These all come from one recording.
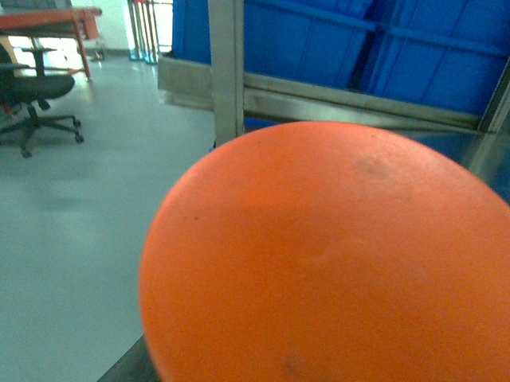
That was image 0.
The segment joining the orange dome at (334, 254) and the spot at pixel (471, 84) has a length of 35.2 in.
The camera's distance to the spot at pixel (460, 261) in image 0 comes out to 2.6 in.
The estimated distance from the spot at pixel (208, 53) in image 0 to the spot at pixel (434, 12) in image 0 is 19.9 in.
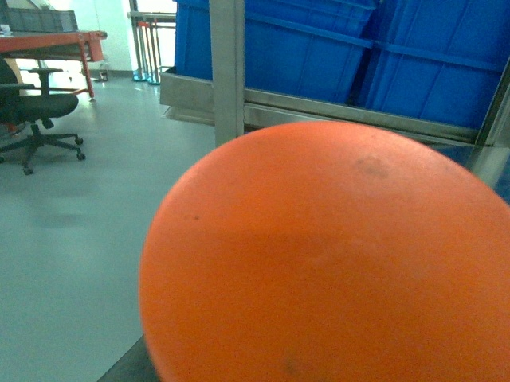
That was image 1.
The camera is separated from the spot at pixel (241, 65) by 26.2 in.
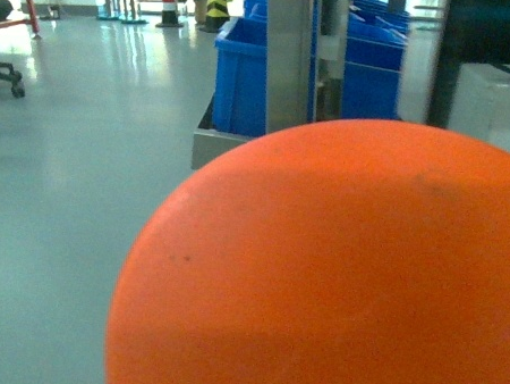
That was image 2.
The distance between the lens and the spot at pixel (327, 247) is 2.6 in.
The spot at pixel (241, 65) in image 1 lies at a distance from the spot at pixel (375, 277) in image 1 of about 26.5 in.
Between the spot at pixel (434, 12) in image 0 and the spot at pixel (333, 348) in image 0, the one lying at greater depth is the spot at pixel (434, 12) in image 0.
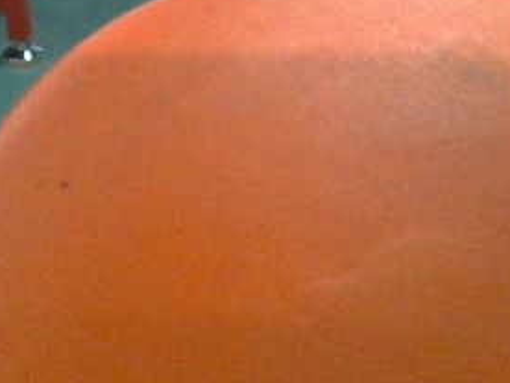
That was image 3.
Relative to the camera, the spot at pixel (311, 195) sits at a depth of 2.7 in.
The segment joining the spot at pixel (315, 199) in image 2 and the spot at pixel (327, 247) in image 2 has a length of 0.4 in.
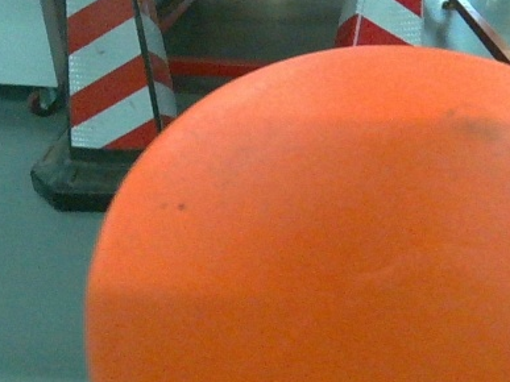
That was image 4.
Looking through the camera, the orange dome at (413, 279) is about 2.8 in away.
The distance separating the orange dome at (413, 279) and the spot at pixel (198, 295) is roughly 1.2 in.
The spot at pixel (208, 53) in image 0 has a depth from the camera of 30.1 in.
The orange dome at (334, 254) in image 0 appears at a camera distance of 2.6 in.
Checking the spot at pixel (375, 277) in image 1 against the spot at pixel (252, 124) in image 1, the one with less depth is the spot at pixel (375, 277) in image 1.
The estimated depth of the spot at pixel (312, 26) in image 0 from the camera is 29.3 in.
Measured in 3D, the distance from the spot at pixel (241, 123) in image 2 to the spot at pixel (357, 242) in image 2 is 31.3 in.
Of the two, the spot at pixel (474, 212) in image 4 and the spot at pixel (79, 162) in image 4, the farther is the spot at pixel (79, 162) in image 4.
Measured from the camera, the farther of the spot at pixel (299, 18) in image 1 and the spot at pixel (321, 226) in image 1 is the spot at pixel (299, 18) in image 1.
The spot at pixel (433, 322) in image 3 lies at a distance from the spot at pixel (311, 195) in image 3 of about 0.6 in.
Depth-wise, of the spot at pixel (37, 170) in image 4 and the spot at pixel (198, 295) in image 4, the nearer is the spot at pixel (198, 295) in image 4.
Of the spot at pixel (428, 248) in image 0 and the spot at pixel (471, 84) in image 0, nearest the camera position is the spot at pixel (428, 248) in image 0.
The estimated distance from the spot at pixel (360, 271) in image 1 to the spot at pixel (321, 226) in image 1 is 0.5 in.
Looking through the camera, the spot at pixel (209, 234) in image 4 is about 3.2 in away.
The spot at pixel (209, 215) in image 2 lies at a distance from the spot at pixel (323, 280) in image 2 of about 0.8 in.
